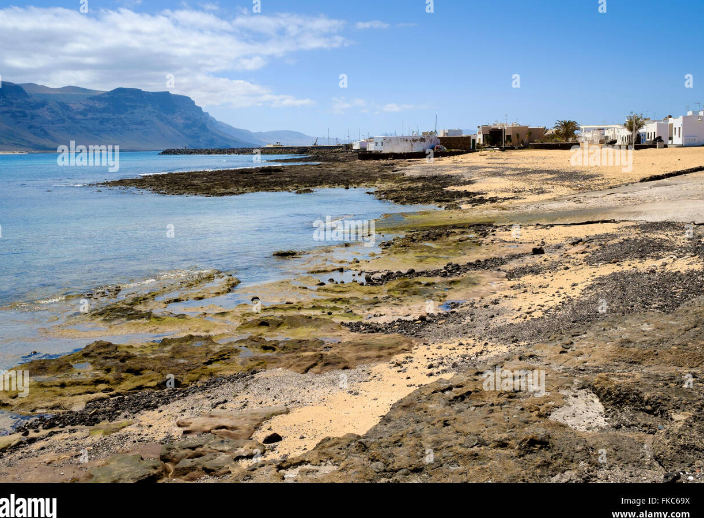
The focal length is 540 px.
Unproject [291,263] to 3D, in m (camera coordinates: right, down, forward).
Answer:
(-2.32, 0.17, 20.91)

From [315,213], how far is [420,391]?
98.8 ft

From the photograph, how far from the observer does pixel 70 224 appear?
1383 inches

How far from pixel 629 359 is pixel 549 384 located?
147cm

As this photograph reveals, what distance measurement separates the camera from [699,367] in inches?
276

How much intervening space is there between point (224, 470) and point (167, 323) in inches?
329

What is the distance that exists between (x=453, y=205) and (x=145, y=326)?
2300 cm

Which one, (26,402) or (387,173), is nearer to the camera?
(26,402)

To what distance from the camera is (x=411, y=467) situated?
5.48 meters

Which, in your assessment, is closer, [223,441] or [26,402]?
[223,441]

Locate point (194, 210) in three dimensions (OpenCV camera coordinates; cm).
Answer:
(-1213, -375, 4176)

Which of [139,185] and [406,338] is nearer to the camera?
[406,338]

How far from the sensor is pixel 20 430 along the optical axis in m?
8.59

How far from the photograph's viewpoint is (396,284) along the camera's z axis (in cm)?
1601

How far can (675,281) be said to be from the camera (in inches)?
440

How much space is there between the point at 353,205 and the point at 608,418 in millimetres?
34324

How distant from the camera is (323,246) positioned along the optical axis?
24.4 m

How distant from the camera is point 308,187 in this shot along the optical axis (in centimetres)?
5830

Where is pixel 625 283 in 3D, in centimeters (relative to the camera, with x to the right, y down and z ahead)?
(592, 53, 1187)
